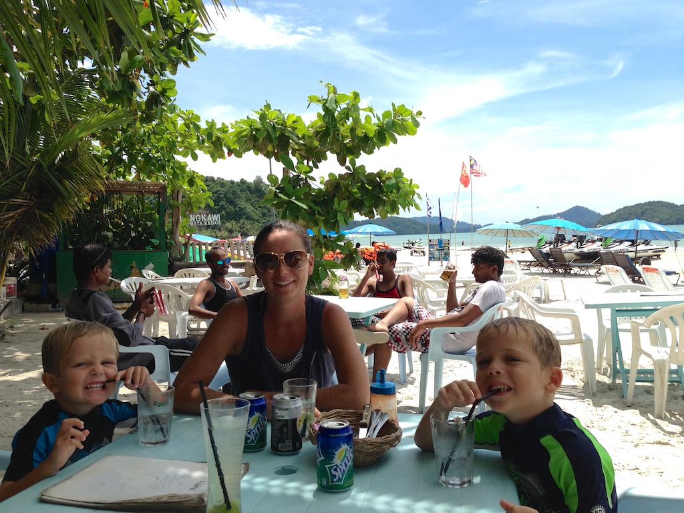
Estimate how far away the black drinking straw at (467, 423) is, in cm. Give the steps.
Endpoints: (495, 389), (439, 474)
Actual size ≈ 22.9 cm
Apparent size = √((495 - 439)² + (474 - 389)²) = 102 px
Focal length ≈ 560 px
Depth = focal length × actual size / apparent size = 560 × 22.9 / 102 = 125.7 cm
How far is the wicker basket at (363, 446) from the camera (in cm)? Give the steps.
Endpoints: (310, 423), (398, 443)
Actual size ≈ 21.5 cm
Apparent size = √((398 - 310)² + (443 - 423)²) = 90 px
Depth = focal length × actual size / apparent size = 560 × 21.5 / 90 = 133.8 cm
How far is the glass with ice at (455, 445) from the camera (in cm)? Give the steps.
Endpoints: (451, 411), (457, 488)
Actual size ≈ 17.4 cm
Apparent size = √((457 - 451)² + (488 - 411)²) = 77 px
Depth = focal length × actual size / apparent size = 560 × 17.4 / 77 = 126.5 cm
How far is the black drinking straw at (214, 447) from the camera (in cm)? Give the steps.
Endpoints: (199, 381), (228, 509)
Actual size ≈ 24.9 cm
Apparent size = √((228 - 199)² + (509 - 381)²) = 131 px
Depth = focal length × actual size / apparent size = 560 × 24.9 / 131 = 106.4 cm
